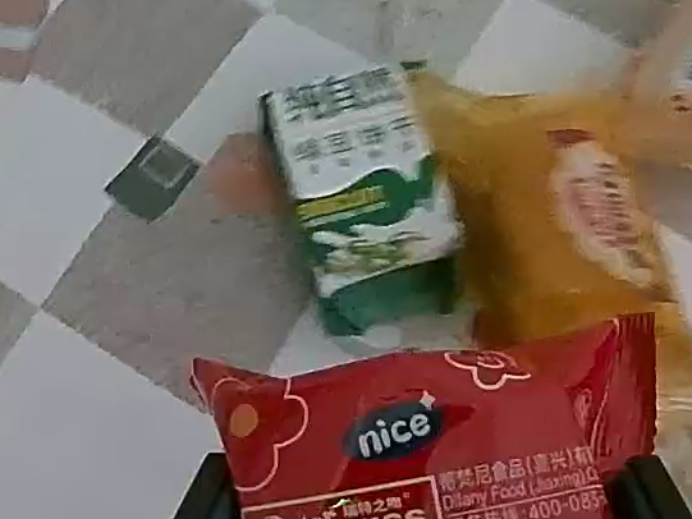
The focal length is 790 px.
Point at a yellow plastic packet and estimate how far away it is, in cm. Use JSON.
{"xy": [560, 238], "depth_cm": 19.0}
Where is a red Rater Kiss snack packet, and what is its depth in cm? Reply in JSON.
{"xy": [418, 497], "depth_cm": 10.0}
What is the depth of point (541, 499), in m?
0.100
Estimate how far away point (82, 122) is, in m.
0.227
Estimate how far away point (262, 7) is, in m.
0.253
